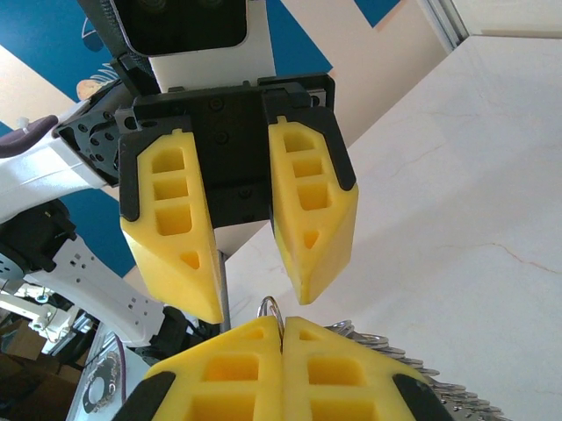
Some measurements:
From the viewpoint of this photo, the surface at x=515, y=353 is 12.3 inches away.
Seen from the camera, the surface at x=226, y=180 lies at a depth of 6.3 inches.
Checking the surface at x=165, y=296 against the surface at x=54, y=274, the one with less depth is the surface at x=165, y=296.
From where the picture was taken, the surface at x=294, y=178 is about 4.5 inches away.
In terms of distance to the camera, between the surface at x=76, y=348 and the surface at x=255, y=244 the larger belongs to the surface at x=76, y=348.
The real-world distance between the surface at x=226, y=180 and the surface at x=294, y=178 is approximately 2.1 inches.
